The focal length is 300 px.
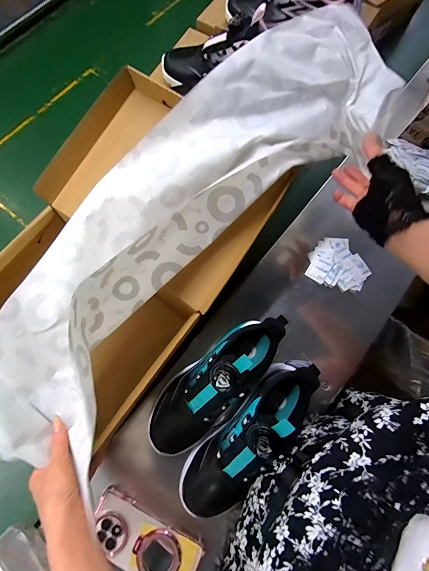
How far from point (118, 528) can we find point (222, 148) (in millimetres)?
543

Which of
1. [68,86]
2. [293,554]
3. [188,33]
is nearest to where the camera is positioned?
[293,554]

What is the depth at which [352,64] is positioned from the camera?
45.0 cm

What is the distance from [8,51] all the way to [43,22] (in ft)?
0.388

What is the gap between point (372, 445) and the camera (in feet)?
0.790

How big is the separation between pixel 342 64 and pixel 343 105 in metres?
0.057

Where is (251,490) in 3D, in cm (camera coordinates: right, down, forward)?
(4.7, 26.8, 39.7)

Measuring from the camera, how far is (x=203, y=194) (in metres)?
0.390

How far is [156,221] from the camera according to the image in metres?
0.417

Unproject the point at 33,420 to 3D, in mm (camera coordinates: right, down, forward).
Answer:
(-226, 167, 361)

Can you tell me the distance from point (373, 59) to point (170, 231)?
0.393 m

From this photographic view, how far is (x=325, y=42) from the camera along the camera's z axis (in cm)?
44.4

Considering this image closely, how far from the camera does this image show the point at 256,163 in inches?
15.91

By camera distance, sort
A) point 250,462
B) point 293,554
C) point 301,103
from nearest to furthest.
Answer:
point 293,554 → point 250,462 → point 301,103

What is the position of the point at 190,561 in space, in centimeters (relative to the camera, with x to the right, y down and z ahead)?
(-3.4, 37.8, 41.0)

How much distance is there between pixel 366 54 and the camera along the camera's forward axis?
0.460 m

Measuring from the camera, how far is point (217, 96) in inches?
16.15

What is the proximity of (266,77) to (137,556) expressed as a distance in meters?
0.682

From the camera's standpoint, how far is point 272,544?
0.750 feet

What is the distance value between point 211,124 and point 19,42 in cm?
72.1

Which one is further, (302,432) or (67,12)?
(67,12)

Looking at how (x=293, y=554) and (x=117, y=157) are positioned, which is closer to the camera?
(x=293, y=554)

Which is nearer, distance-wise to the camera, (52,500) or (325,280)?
(52,500)
